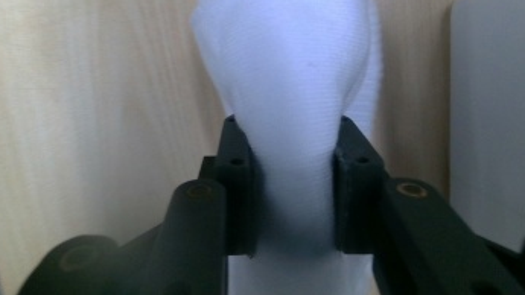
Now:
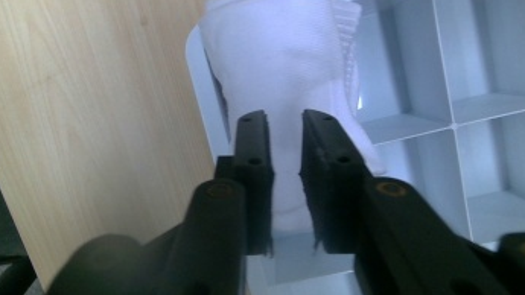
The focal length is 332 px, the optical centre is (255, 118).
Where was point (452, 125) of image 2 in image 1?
out of view
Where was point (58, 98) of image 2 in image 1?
[119, 36]
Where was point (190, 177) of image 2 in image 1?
hidden
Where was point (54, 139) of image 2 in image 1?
[95, 111]
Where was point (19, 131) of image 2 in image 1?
[29, 89]
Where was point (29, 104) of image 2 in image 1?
[60, 40]
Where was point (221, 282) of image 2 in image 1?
on the gripper
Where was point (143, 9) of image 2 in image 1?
out of view
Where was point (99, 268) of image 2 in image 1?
on the gripper
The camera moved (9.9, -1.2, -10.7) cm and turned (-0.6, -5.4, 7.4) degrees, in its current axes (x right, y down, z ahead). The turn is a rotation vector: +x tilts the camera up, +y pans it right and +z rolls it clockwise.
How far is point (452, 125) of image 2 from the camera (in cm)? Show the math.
Same point in image 1: out of view, so can't triangulate
Depth ≈ 17.6 cm
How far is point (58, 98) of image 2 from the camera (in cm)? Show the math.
Same point in image 1: (119, 36)
Lens distortion: small
Without the rotation = (119, 36) rotated by (0.6, 5.4, -7.4) degrees = (145, 51)
Disparity in x = 145 - 58 = 87 px
Pixels from centre = 145 - 255 = -110 px
Depth = (focal length · move right - pixels from centre · move ahead) / disparity = (332 · 9.9 - (-110) · (-10.7)) / 87 = (3286.8 - 1177) / 87 = 2109.8 / 87 = 24.3 cm
